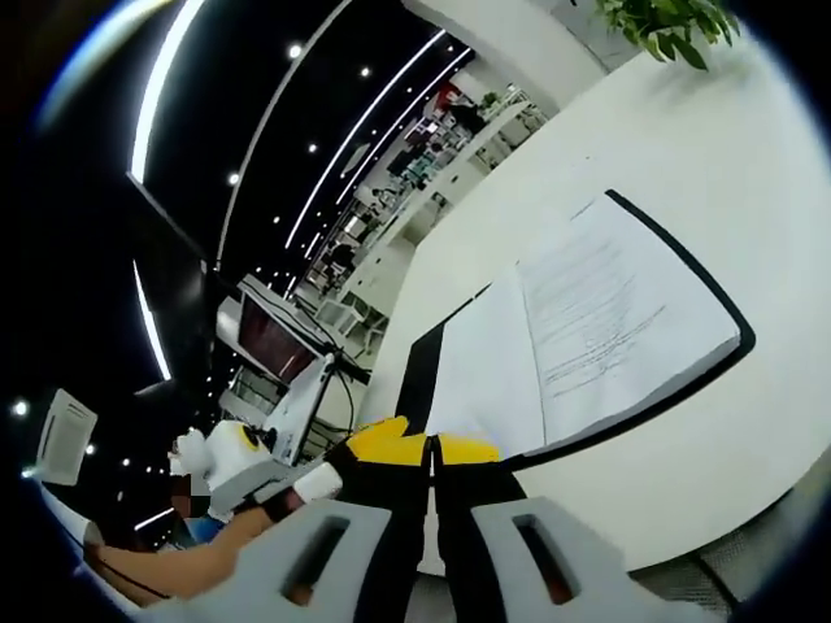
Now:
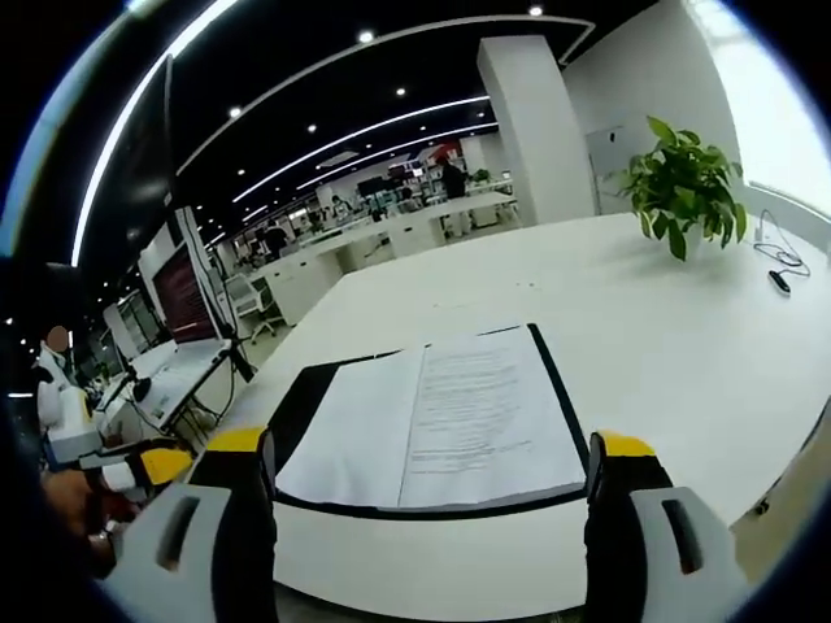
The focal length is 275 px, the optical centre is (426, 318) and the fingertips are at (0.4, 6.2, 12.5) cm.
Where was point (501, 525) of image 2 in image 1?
[668, 424]
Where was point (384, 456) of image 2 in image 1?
[517, 393]
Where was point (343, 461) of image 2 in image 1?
[476, 418]
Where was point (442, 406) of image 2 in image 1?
[555, 312]
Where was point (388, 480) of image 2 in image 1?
[528, 418]
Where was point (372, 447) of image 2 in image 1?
[500, 389]
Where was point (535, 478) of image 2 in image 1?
[688, 348]
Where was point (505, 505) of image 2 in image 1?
[665, 397]
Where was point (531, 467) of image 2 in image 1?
[679, 337]
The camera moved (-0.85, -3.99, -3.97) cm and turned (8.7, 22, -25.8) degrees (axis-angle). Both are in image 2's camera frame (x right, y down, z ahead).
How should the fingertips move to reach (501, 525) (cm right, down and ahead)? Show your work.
In image 1: (668, 424)
Lens distortion: too large to triangulate
Estimated depth ≈ 19.4 cm
Right of the camera ≈ 7.0 cm
Down from the camera ≈ 19.1 cm
From the fingertips = (right, down, depth) - fingertips = (7.0, 19.1, 19.4) - (0.4, 6.2, 12.5) = (6.6, 12.9, 6.9) cm
Between the fingers? no
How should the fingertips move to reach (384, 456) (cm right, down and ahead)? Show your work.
In image 1: (517, 393)
Lens distortion: too large to triangulate
Estimated depth ≈ 29.9 cm
Right of the camera ≈ -5.0 cm
Down from the camera ≈ 16.6 cm
From the fingertips = (right, down, depth) - fingertips = (-5.0, 16.6, 29.9) - (0.4, 6.2, 12.5) = (-5.4, 10.4, 17.4) cm
Between the fingers? no
